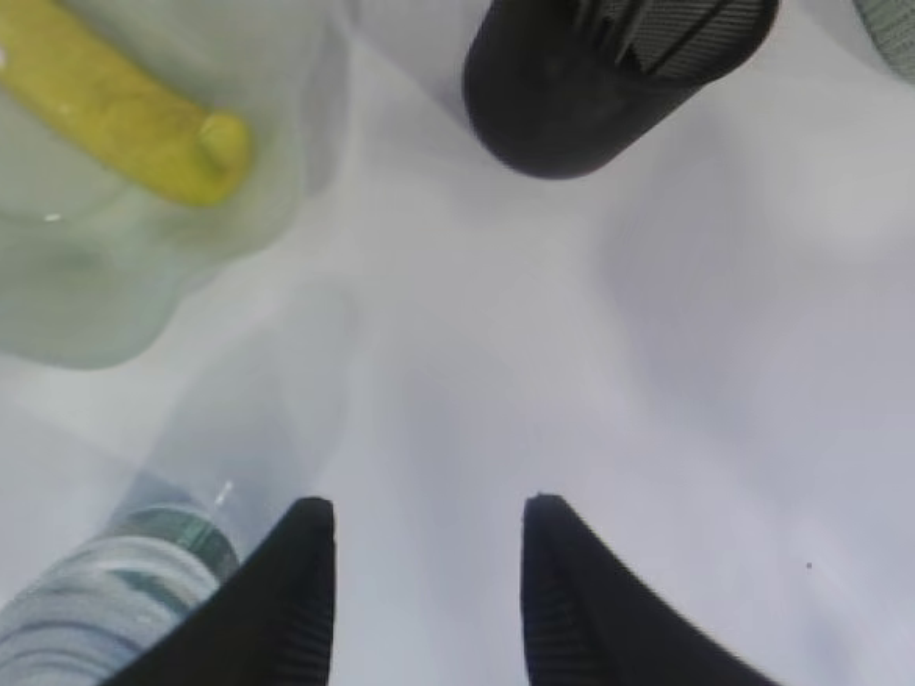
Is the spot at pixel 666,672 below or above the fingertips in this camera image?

The spot at pixel 666,672 appears below the fingertips in the camera image.

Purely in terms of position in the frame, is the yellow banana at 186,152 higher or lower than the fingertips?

The yellow banana at 186,152 is higher in the frame.

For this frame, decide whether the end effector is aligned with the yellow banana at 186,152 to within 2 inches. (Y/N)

N

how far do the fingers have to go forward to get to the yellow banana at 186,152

About 0.152 meters, forward only.

